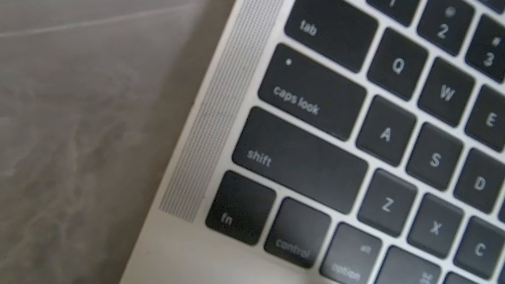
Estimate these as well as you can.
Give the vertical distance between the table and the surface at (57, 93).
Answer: about 0.0 centimetres
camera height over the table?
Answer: about 9.8 centimetres
